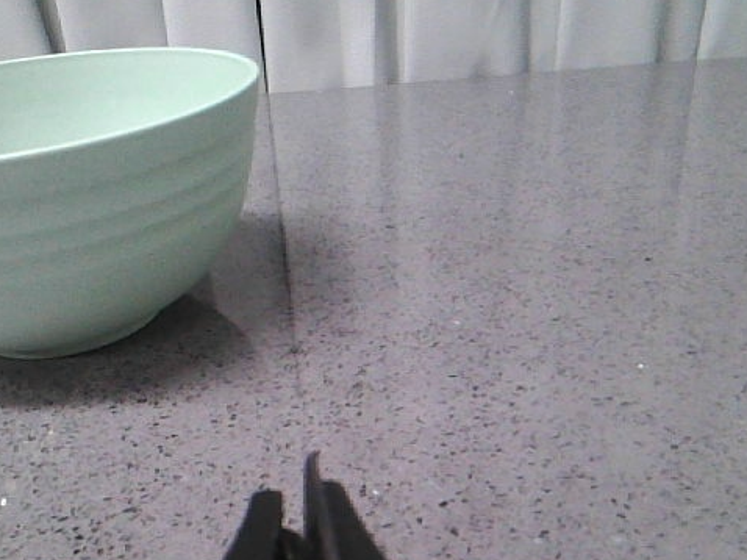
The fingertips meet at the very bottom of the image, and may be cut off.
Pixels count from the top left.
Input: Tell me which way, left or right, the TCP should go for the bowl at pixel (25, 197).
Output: Left.
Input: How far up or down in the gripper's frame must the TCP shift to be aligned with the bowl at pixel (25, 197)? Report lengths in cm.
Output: Up 2.8 cm.
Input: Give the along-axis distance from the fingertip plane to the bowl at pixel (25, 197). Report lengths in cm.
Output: 13.3 cm.
